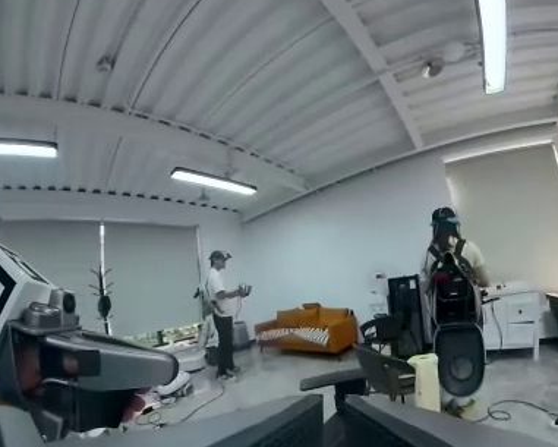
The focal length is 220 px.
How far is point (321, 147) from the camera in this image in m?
2.97

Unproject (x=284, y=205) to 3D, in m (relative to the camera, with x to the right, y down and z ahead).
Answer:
(0.104, -0.327, 4.255)

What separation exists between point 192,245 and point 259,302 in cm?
170.6

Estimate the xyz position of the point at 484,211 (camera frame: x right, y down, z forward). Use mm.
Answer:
(2449, -313, 2048)

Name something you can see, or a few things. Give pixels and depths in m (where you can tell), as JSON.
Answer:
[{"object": "cup", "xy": [425, 383]}, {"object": "faucet", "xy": [336, 383], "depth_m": 0.248}]

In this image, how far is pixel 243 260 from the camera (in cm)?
477.4

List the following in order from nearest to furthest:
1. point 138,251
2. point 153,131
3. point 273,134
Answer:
point 153,131 → point 273,134 → point 138,251

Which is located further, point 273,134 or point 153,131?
point 273,134

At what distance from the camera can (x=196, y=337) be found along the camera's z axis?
3.69 meters

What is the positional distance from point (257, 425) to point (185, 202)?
4546 mm

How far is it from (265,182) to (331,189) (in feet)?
3.56

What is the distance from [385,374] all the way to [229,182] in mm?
2727

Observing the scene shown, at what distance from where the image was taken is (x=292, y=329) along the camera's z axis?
3.23m

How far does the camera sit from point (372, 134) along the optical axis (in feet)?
8.65

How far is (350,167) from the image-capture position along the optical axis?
10.546 feet

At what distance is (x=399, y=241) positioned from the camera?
269.7 cm

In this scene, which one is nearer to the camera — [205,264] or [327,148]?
[327,148]

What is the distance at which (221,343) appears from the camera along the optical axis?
8.794 feet
